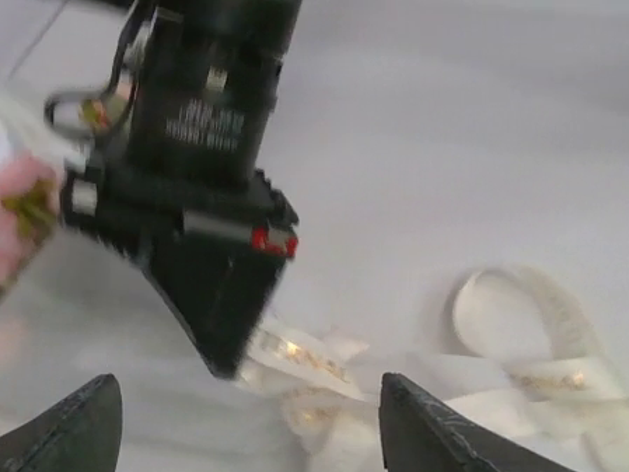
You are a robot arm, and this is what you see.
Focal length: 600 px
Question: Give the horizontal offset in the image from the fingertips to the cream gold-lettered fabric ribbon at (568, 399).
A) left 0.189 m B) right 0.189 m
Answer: B

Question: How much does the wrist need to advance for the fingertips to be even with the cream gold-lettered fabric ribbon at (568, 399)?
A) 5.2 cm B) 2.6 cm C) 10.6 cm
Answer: C

